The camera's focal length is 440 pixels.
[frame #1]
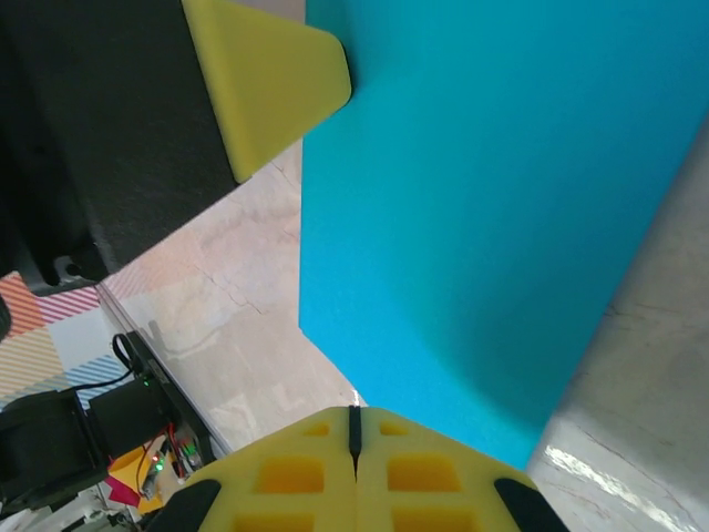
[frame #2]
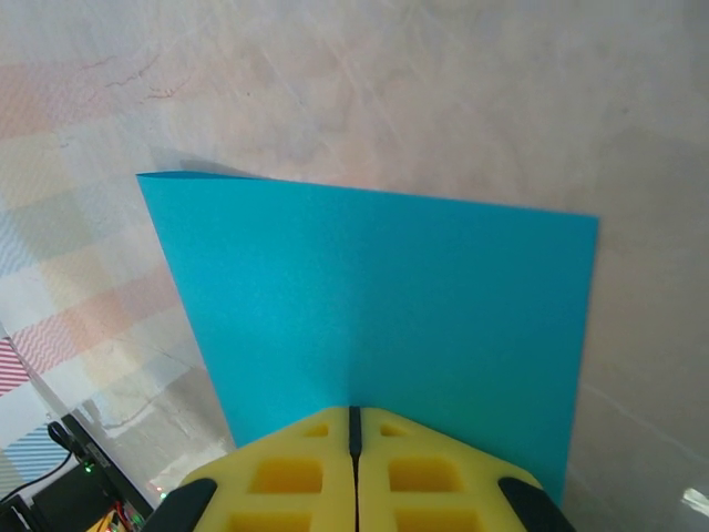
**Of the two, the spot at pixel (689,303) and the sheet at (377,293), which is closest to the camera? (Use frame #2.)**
The spot at pixel (689,303)

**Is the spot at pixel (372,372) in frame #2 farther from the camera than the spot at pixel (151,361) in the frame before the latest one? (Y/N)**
N

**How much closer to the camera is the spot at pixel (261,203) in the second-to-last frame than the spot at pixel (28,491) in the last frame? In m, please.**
0.263 m

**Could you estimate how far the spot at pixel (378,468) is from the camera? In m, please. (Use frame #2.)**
0.066 m

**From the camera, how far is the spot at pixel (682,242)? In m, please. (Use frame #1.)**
0.066 m

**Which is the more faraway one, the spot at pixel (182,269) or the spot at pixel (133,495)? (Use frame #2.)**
The spot at pixel (133,495)

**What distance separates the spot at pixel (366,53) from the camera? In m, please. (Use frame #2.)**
0.056 m

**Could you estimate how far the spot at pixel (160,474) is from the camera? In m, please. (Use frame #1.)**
0.440 m

